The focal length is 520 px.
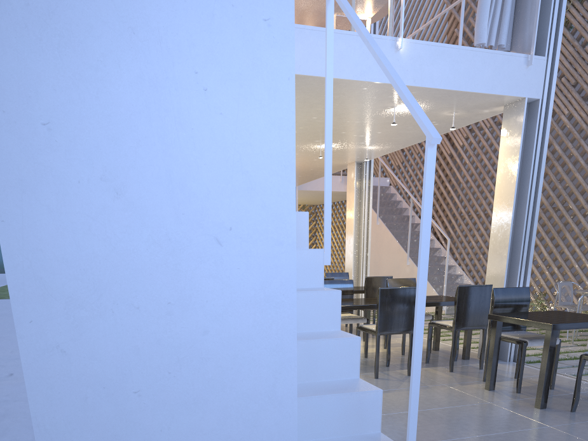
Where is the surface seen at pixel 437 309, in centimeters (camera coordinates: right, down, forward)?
(84, 49, 309)

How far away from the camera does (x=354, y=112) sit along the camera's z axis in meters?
3.02

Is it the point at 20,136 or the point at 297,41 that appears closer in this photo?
the point at 20,136

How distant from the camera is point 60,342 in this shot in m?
0.35

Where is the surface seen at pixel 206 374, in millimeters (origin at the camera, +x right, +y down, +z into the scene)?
(-65, 107, 374)

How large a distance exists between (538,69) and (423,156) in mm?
3552

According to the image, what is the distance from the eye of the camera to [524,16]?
2.86m

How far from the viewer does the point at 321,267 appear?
1.35 metres

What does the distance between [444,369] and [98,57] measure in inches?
97.8

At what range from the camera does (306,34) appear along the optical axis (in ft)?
8.01

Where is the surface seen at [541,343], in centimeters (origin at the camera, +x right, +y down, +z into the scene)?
(101, 47, 211)

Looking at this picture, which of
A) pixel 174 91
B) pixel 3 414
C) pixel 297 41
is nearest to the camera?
pixel 174 91

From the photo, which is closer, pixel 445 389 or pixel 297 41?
pixel 445 389

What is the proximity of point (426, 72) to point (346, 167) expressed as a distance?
7.36 ft

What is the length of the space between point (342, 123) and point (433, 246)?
10.1 ft

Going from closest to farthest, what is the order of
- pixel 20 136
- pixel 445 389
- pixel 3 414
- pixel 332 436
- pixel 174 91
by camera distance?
pixel 20 136
pixel 174 91
pixel 332 436
pixel 3 414
pixel 445 389

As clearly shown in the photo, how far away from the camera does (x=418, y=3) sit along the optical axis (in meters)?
6.75

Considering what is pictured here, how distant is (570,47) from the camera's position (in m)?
4.78

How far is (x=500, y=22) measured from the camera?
2892mm

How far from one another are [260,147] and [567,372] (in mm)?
2582

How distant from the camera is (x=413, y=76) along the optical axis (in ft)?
8.49

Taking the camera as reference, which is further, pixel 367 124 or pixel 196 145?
pixel 367 124

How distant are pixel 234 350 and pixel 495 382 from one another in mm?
2051
